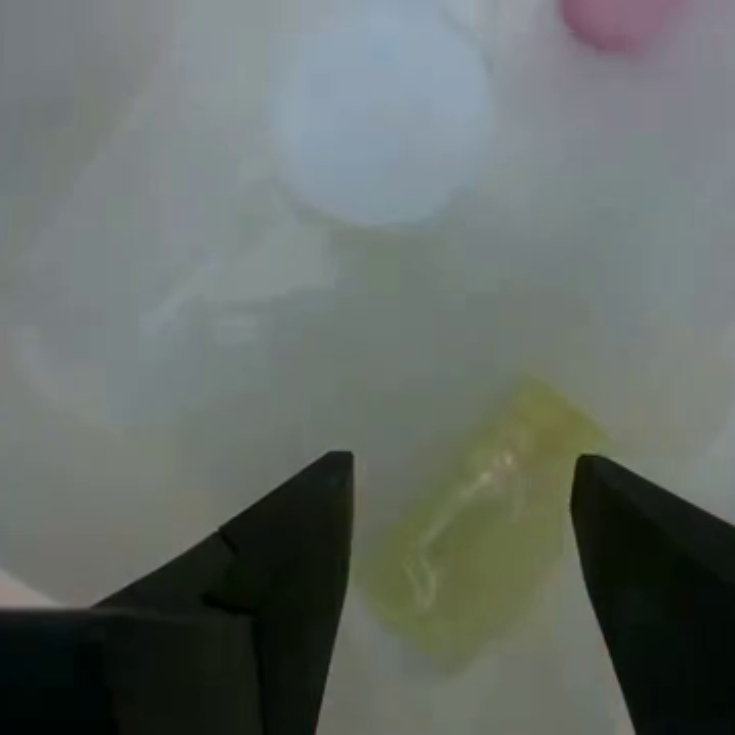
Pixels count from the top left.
the yellowish bottle at pixel 480,519 how wide
[A] 2.3 centimeters [B] 3.4 centimeters [C] 1.0 centimeters [D] 1.5 centimeters
B
How long is the yellowish bottle at pixel 480,519 in reality?
[A] 3.0 centimeters [B] 4.6 centimeters [C] 6.8 centimeters [D] 2.0 centimeters
C
Estimate depth: the white-capped bottle at pixel 376,107.
[A] 23.1 centimeters [B] 7.6 centimeters [C] 13.2 centimeters [D] 4.3 centimeters
C
